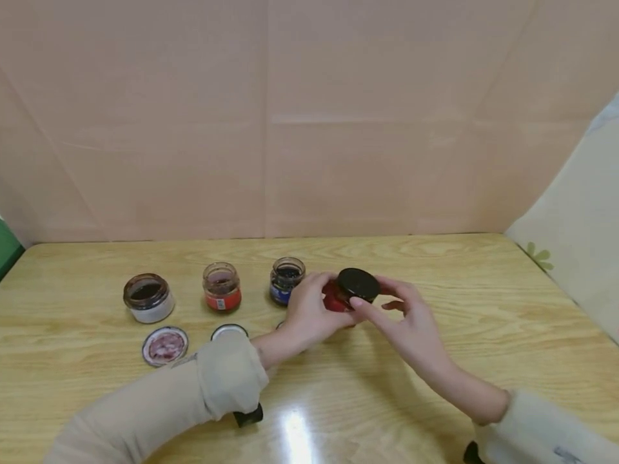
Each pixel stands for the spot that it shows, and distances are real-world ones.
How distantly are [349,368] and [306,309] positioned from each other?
5.67 inches

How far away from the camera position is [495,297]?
583 millimetres

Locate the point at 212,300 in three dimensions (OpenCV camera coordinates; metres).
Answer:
(-0.147, 0.117, 0.448)

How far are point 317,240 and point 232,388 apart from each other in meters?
0.394

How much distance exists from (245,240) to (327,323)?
32.0 centimetres

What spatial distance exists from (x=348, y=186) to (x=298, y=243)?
16.5 cm

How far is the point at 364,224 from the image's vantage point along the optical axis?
645mm

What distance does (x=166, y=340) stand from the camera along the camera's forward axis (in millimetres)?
435

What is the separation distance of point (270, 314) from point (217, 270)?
0.123 m

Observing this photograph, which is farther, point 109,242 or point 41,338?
point 109,242

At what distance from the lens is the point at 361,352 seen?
1.513 feet

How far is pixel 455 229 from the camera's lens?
71.0cm

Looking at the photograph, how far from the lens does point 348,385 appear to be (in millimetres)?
426

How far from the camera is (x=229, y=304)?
18.14 inches

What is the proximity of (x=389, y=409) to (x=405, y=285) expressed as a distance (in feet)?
0.587

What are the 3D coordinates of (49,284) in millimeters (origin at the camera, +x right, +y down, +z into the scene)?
(-459, 105, 483)

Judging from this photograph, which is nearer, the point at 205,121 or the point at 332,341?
the point at 205,121

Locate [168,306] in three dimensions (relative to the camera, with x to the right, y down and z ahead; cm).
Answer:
(-22.4, 13.4, 46.4)

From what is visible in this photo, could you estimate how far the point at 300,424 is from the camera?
0.378m

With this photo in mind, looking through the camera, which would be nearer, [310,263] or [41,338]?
[41,338]

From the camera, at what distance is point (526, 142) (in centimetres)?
55.1
